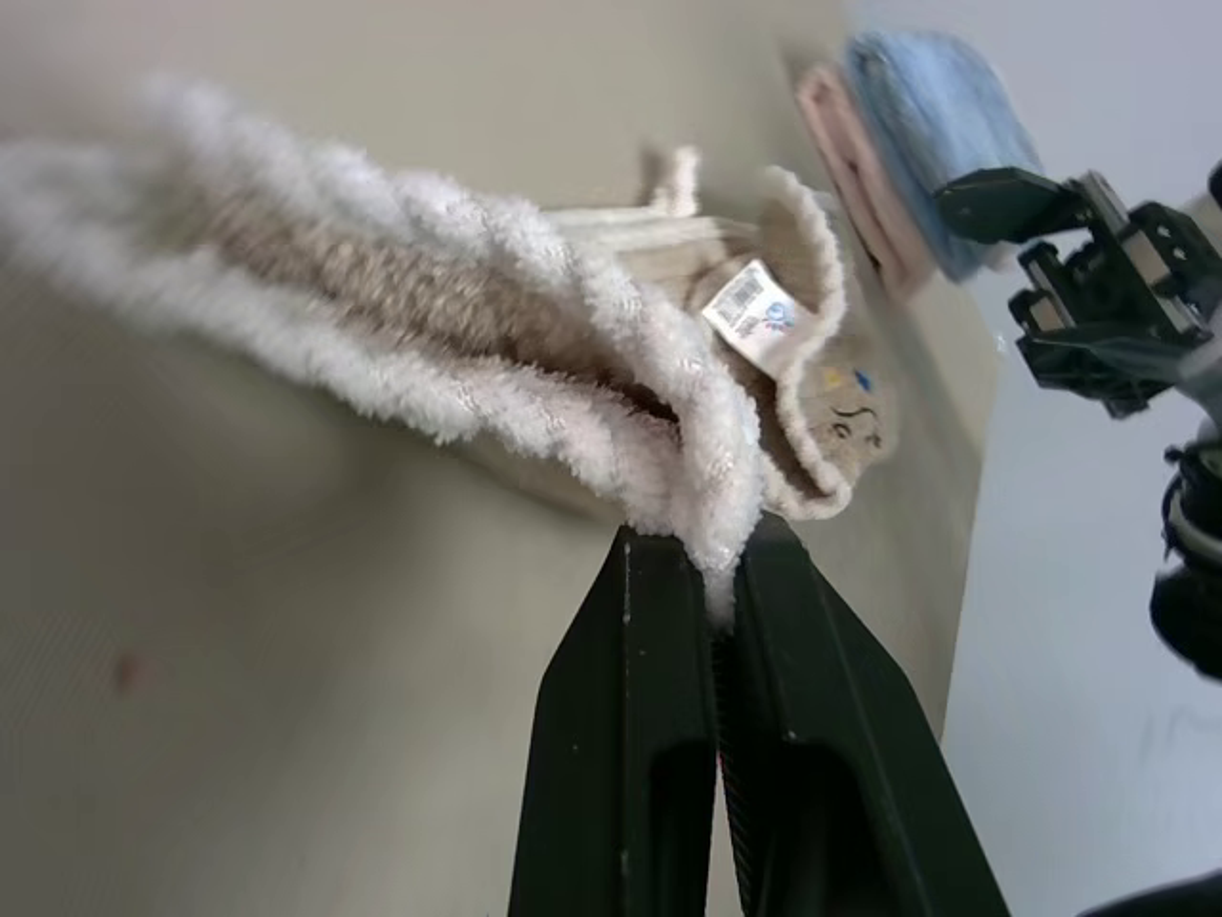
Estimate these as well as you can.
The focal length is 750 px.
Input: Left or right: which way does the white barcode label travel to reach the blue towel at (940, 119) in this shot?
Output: Right
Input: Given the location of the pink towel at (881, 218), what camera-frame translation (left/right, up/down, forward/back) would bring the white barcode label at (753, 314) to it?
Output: 112 millimeters to the right, 94 millimeters up, 189 millimeters forward
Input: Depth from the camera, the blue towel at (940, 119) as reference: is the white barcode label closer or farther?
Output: Closer
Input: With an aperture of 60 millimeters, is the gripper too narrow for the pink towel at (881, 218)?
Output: No
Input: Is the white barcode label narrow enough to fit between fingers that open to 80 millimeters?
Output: Yes
